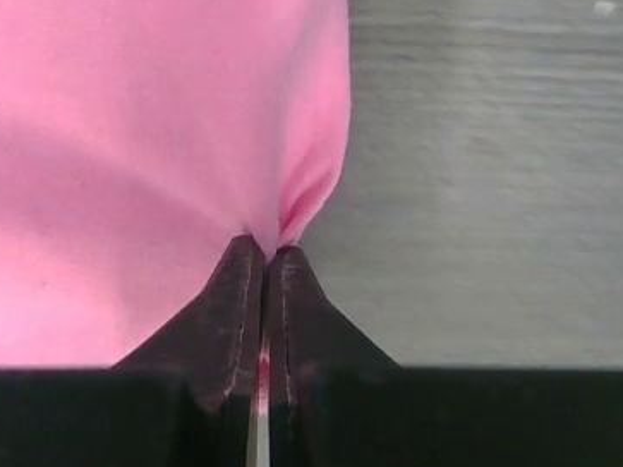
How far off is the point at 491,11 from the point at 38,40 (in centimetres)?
10.1

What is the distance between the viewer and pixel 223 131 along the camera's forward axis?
0.147 meters

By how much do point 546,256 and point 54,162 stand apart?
0.122m

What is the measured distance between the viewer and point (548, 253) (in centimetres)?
17.3

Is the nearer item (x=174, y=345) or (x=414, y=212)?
(x=174, y=345)

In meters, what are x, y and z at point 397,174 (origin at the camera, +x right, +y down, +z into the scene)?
(0.020, -0.014, 0.163)

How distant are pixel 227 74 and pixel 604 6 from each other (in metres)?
0.087

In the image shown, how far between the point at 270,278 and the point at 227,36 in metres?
0.054

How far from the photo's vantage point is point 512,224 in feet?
0.556

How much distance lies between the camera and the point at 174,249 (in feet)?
0.522

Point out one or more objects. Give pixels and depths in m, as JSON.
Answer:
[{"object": "pink cloth", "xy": [38, 30], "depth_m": 0.139}]

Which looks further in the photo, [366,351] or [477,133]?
[477,133]

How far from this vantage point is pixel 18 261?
0.159 meters

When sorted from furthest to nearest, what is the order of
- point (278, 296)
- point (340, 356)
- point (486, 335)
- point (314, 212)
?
point (486, 335) > point (314, 212) > point (278, 296) > point (340, 356)

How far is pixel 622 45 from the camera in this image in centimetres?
15.5

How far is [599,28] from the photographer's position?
15.3 cm

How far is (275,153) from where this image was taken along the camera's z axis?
0.146 meters

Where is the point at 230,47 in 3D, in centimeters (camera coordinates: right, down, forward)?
(-1.7, -4.0, 14.1)
